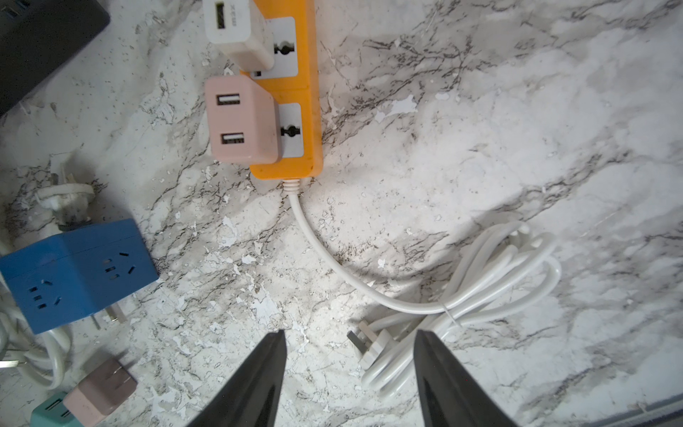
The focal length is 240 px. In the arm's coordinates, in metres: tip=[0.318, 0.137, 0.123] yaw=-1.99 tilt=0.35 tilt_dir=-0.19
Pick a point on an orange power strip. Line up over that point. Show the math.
Orange power strip: pixel (310, 92)
Spot straight below the gripper: (355, 256)
Offset right in the image ≈ -0.030 m
Offset up in the image ≈ 0.117 m
Image right, in the arm's axes = (cos(yaw), sin(yaw)) = (cos(-1.99), sin(-1.99)) = (-0.407, -0.913)
Image up, in the arm's axes = (-sin(yaw), cos(yaw)) = (0.913, -0.407)
Move = offset right · image right + offset up · image up = -0.030 · (-0.407, -0.913) + 0.117 · (0.913, -0.407) = (0.119, -0.020) m
New position = tip + move = (0.318, 0.137) + (0.119, -0.020) = (0.437, 0.117) m
Distance to move = √(0.119² + (-0.020)²) = 0.121 m
Lined up already (within 0.02 m)? 0.121 ≥ 0.02, so no
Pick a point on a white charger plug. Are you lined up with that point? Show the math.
White charger plug: pixel (237, 33)
Spot straight below the gripper: (355, 256)
Offset right in the image ≈ -0.062 m
Offset up in the image ≈ 0.133 m
Image right, in the arm's axes = (cos(yaw), sin(yaw)) = (cos(-1.99), sin(-1.99)) = (-0.407, -0.913)
Image up, in the arm's axes = (-sin(yaw), cos(yaw)) = (0.913, -0.407)
Move = offset right · image right + offset up · image up = -0.062 · (-0.407, -0.913) + 0.133 · (0.913, -0.407) = (0.147, 0.002) m
New position = tip + move = (0.318, 0.137) + (0.147, 0.002) = (0.465, 0.139) m
Distance to move = √(0.147² + 0.002²) = 0.147 m
Lined up (within 0.02 m)? 0.147 ≥ 0.02, so no
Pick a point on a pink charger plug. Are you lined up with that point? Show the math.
Pink charger plug: pixel (240, 118)
Spot straight below the gripper: (355, 256)
Offset right in the image ≈ -0.058 m
Offset up in the image ≈ 0.091 m
Image right, in the arm's axes = (cos(yaw), sin(yaw)) = (cos(-1.99), sin(-1.99)) = (-0.407, -0.913)
Image up, in the arm's axes = (-sin(yaw), cos(yaw)) = (0.913, -0.407)
Move = offset right · image right + offset up · image up = -0.058 · (-0.407, -0.913) + 0.091 · (0.913, -0.407) = (0.107, 0.016) m
New position = tip + move = (0.318, 0.137) + (0.107, 0.016) = (0.425, 0.153) m
Distance to move = √(0.107² + 0.016²) = 0.108 m
Lined up (within 0.02 m)? 0.108 ≥ 0.02, so no
